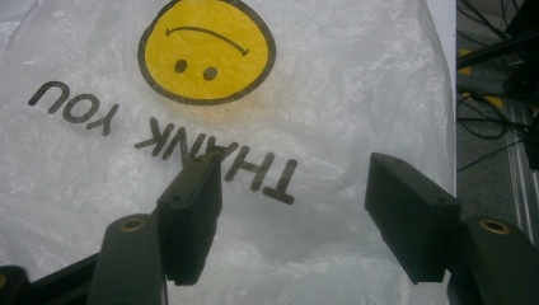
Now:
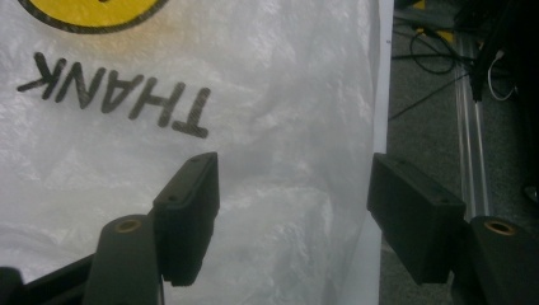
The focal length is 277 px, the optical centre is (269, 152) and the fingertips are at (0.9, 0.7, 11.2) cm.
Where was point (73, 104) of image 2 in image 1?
[176, 163]
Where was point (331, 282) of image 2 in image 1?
out of view
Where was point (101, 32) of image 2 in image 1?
[204, 104]
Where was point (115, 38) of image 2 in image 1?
[215, 110]
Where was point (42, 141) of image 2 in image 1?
[149, 192]
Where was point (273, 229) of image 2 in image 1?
[355, 300]
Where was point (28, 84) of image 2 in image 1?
[142, 143]
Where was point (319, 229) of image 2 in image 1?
[398, 303]
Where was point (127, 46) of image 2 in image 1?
[225, 117]
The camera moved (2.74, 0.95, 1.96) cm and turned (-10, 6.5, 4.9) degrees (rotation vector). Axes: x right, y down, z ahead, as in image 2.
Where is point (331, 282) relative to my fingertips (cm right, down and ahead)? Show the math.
Match in image 1: out of view, so can't triangulate
Estimated depth ≈ 14.4 cm
Right of the camera = (x - centre x) × depth / focal length = (331 - 269) × 14.4 / 277 = 3.2 cm
Down from the camera = (y - centre y) × depth / focal length = (282 - 152) × 14.4 / 277 = 6.8 cm
From the fingertips = (right, down, depth) - fingertips = (3.2, 6.8, 14.4) - (0.9, 0.7, 11.2) = (2.3, 6.1, 3.2) cm
Between the fingers? no
